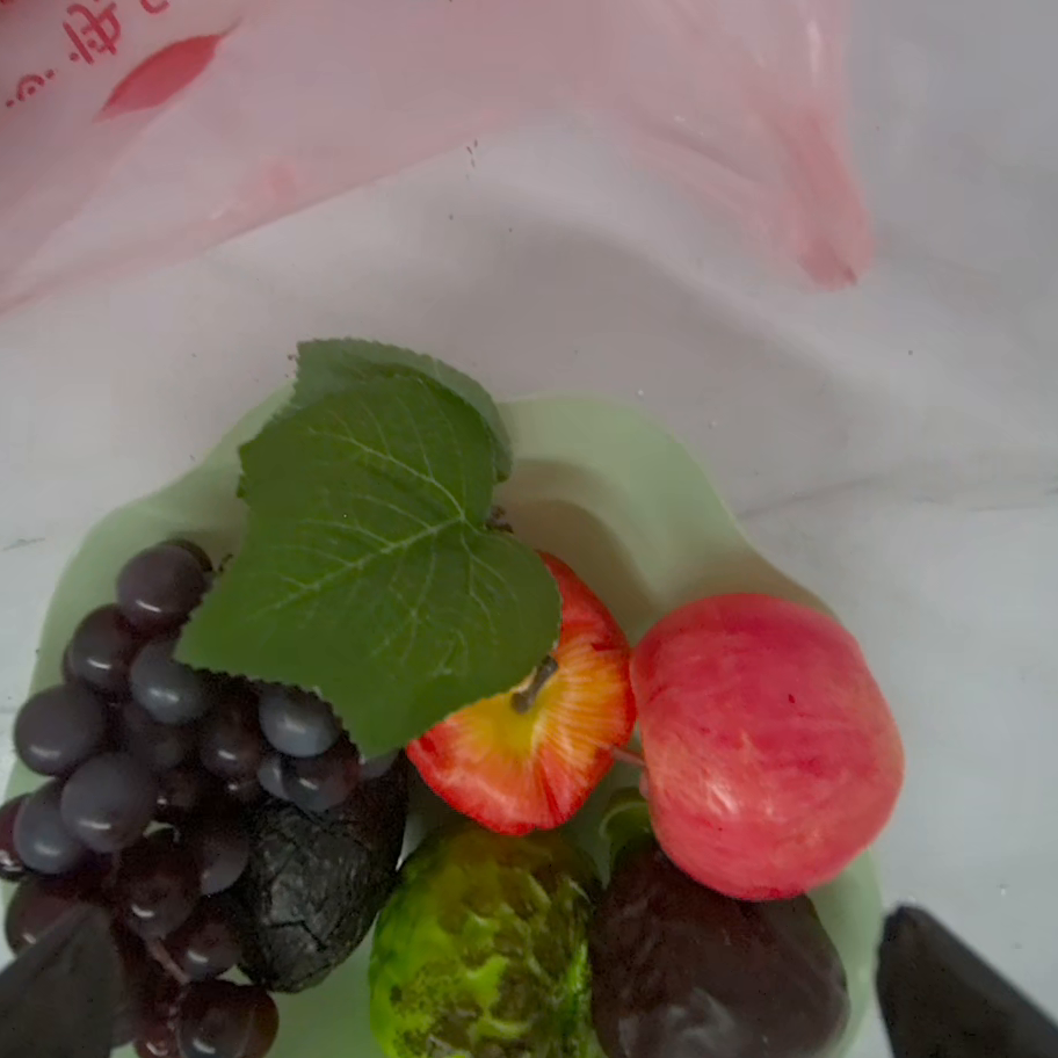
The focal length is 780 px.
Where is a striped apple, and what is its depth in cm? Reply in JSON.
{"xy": [526, 740], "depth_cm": 18.9}
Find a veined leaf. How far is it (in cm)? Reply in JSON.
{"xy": [381, 572], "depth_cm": 15.8}
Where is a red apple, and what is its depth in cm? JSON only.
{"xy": [766, 746], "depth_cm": 14.9}
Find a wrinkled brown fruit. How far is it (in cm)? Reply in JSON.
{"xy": [714, 995], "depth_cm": 16.6}
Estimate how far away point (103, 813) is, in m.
0.157
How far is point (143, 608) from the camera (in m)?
0.165
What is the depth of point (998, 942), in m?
0.253
